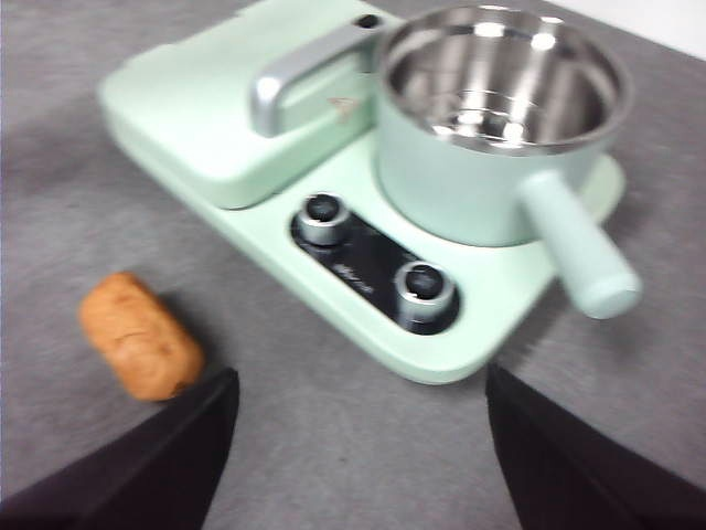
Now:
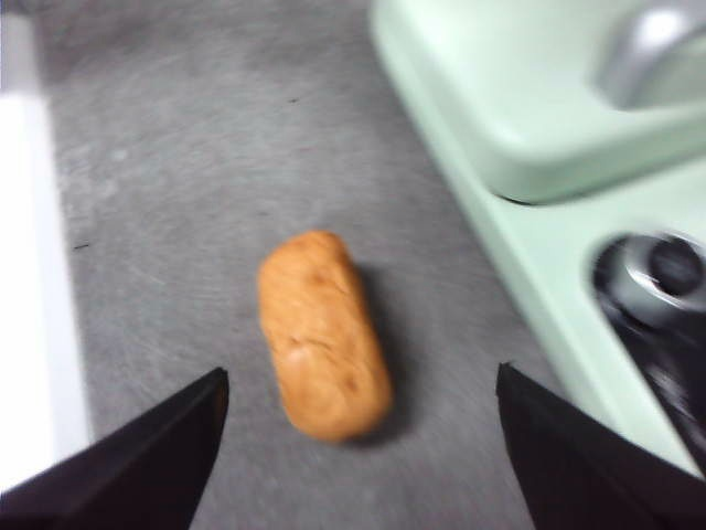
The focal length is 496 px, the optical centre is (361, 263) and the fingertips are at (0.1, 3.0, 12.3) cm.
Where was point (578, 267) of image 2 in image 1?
[283, 232]
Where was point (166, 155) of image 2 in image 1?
out of view
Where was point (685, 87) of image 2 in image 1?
[299, 117]
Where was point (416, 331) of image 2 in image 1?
[214, 318]
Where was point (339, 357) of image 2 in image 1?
[151, 336]
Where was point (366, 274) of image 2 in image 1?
[167, 297]
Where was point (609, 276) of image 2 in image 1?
[299, 229]
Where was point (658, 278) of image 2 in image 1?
[315, 217]
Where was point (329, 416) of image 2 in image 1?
[158, 376]
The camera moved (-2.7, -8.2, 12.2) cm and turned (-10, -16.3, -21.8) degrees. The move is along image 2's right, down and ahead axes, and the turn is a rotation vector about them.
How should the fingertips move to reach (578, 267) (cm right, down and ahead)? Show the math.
Match in image 1: (283, 232)
Lens distortion: small
With the camera's turn undone = (283, 232) rotated by (10, 16.3, 21.8) degrees = (456, 144)
Shift in y = 144 - 267 = -123 px
Pixels from centre = 144 - 263 = -119 px
Depth = (focal length * move down - pixels from centre * move ahead) / shift = (496 * (-8.2) - (-119) * 12.2) / (-123) = (-4067.2 - (-1451.8)) / (-123) = -2615.4 / (-123) = 21.3 cm
Right of the camera = (x - centre x) * depth / focal length = (578 - 361) * 21.3 / 496 = 9.3 cm
Down from the camera = (y - centre y) * depth / focal length = (267 - 263) * 21.3 / 496 = 0.2 cm
Offset = (right, down, depth) - fingertips = (9.3, 0.2, 21.3) - (0.1, 3.0, 12.3) = (9.2, -2.8, 9.0) cm
Between the fingers? no
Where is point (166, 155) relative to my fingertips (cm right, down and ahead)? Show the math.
Match in image 1: out of view, so can't triangulate
Depth by eye ≈ 31.3 cm
Right of the camera = (x - centre x) * depth / focal length = (166 - 361) * 31.3 / 496 = -12.3 cm
Down from the camera = (y - centre y) * depth / focal length = (155 - 263) * 31.3 / 496 = -6.8 cm
Offset = (right, down, depth) - fingertips = (-12.3, -6.8, 31.3) - (0.1, 3.0, 12.3) = (-12.4, -9.8, 19.0) cm
Between the fingers? no
